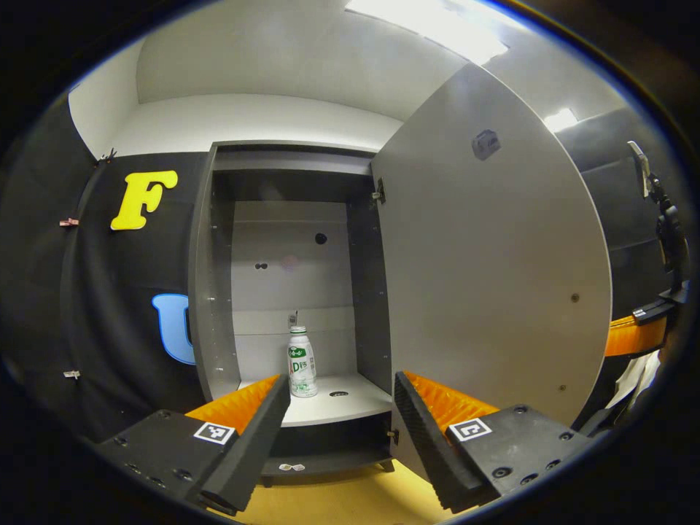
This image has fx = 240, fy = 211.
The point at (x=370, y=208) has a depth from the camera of 54 cm.
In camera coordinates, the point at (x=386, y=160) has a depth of 44 cm.
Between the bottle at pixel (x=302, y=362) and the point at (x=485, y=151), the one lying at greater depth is the bottle at pixel (x=302, y=362).
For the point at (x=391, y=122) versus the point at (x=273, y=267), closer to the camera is the point at (x=273, y=267).
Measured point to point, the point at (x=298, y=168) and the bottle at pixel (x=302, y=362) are 51 cm apart.
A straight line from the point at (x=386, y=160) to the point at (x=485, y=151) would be 26 cm long.
